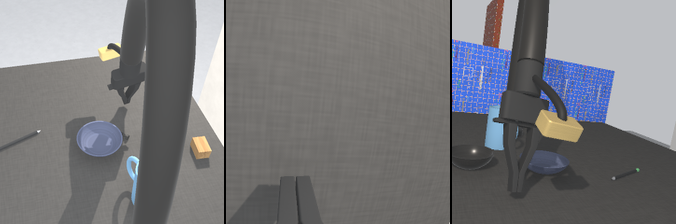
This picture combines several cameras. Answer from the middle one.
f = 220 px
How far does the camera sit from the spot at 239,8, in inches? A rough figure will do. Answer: 4 inches
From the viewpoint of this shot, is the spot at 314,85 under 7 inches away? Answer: yes
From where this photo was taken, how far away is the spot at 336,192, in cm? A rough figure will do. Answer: 15 centimetres
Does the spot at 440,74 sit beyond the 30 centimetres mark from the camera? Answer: no
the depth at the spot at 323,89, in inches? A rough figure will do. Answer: 5 inches
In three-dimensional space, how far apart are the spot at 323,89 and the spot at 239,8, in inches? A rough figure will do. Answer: 3 inches
